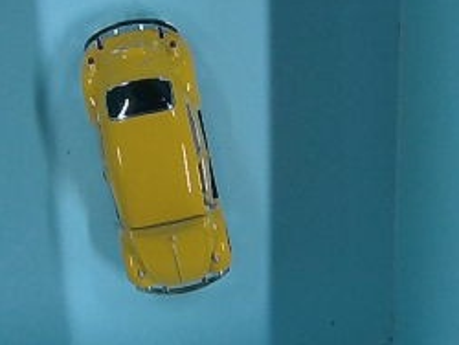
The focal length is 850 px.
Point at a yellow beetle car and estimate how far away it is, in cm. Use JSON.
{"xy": [140, 83], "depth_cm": 34.1}
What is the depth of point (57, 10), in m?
0.361
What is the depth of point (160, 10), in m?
0.366
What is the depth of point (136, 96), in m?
0.340
